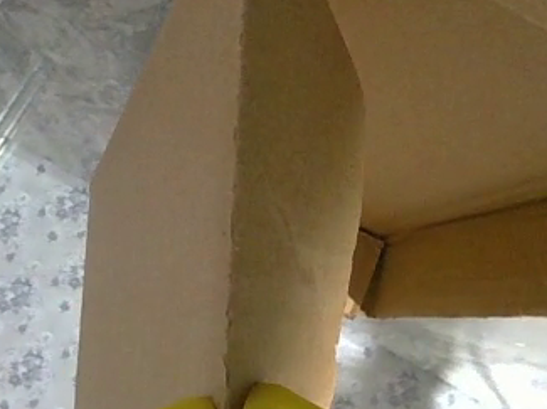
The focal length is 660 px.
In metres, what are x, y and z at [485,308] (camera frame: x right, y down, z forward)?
(0.087, 0.043, 0.283)

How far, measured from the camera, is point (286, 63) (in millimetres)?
109

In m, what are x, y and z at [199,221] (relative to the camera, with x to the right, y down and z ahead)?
(-0.012, 0.003, 0.106)

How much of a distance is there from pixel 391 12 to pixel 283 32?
0.090 m

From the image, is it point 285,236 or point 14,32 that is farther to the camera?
point 14,32

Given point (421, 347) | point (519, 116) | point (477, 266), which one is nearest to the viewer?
point (519, 116)

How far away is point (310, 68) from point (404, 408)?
2.505 feet

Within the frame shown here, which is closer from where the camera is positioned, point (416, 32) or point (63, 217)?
point (416, 32)

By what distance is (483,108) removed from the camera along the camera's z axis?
22.1 cm

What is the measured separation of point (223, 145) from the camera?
99mm

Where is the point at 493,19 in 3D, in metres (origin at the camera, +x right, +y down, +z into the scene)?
(0.058, -0.050, 0.178)

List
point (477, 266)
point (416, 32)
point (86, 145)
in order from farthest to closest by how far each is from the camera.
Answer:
point (86, 145), point (477, 266), point (416, 32)

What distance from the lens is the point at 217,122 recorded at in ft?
0.336

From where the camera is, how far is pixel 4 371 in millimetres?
746

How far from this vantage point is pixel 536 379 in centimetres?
58.3

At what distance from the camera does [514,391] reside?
0.671 meters

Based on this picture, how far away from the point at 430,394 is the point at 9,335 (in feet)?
1.674

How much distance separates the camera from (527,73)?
0.197m

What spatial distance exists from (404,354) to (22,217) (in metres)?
0.485

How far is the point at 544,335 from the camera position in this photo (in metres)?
0.462

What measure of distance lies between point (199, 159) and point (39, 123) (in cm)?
56.1

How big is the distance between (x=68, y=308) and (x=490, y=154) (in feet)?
2.086

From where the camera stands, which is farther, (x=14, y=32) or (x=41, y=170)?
(x=41, y=170)
